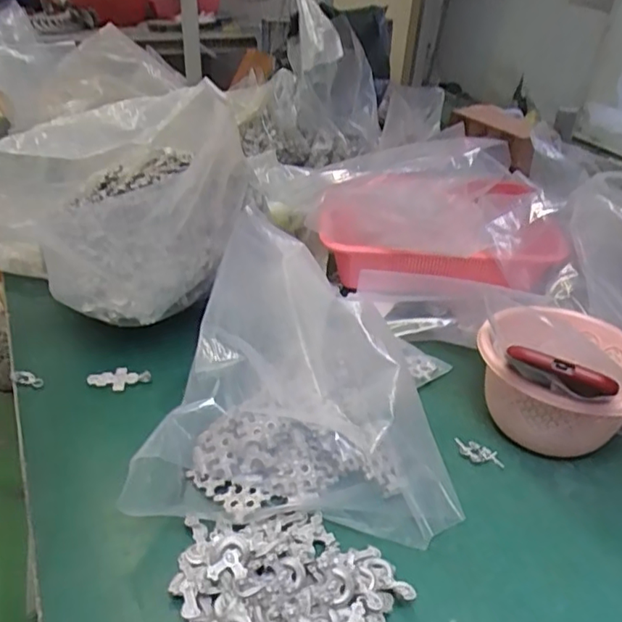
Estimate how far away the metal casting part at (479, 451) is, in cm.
51.1
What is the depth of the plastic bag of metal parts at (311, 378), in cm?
52.3
